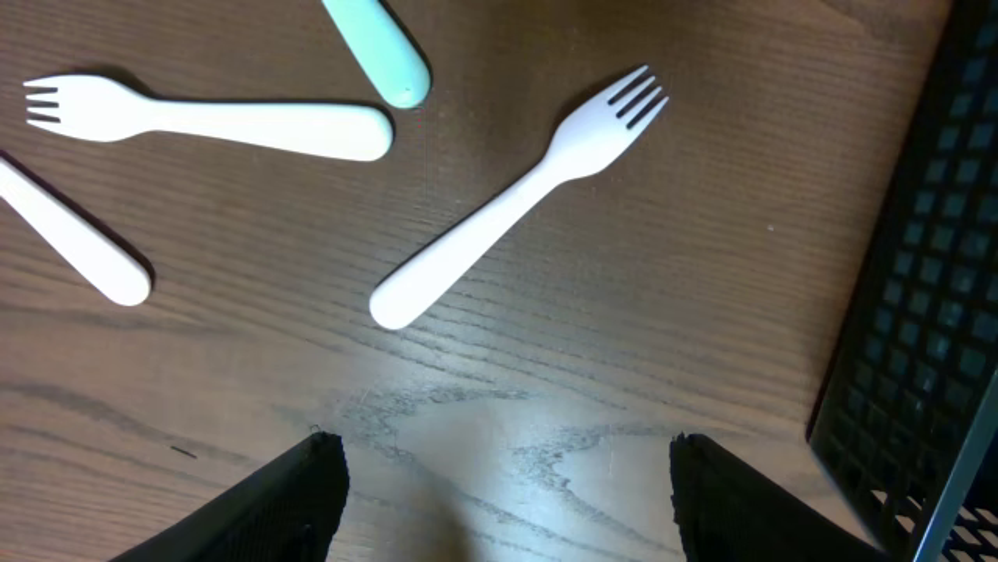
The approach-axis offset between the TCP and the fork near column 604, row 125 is fourteen centimetres.
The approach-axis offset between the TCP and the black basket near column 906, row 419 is seven centimetres.
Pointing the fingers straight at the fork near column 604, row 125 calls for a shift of four centimetres right and four centimetres up.
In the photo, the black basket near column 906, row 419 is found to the right of the gripper.
